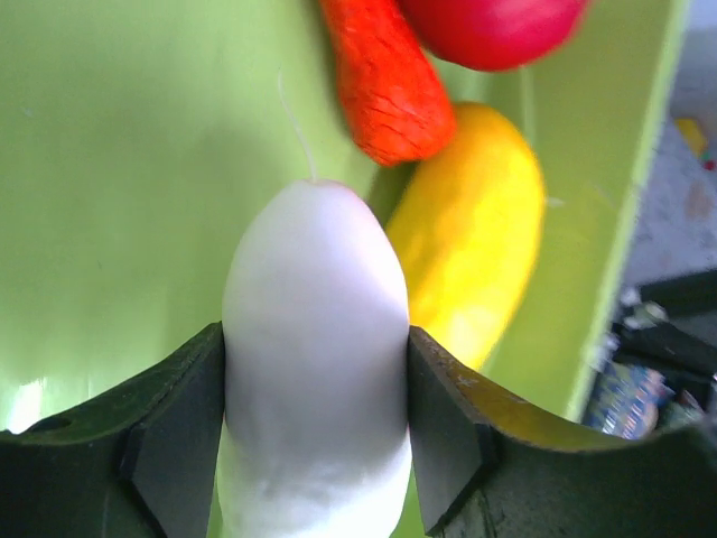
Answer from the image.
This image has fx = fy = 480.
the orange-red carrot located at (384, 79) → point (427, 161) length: 4.4 cm
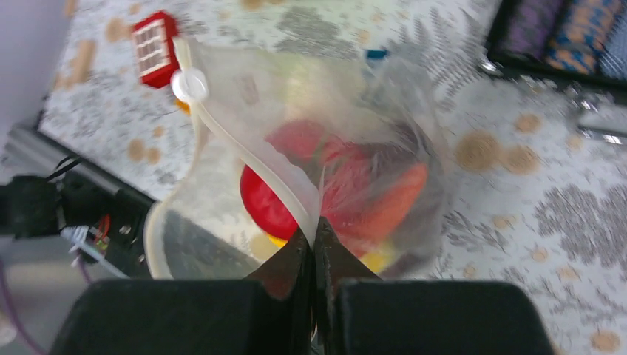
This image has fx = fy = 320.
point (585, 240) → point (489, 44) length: 21.4 cm
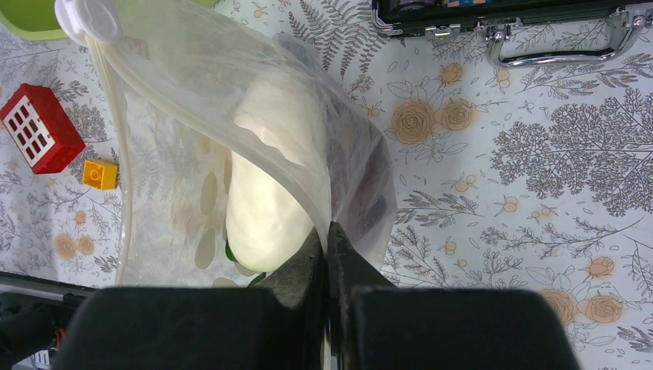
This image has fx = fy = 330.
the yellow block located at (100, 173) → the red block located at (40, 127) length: 9.4 cm
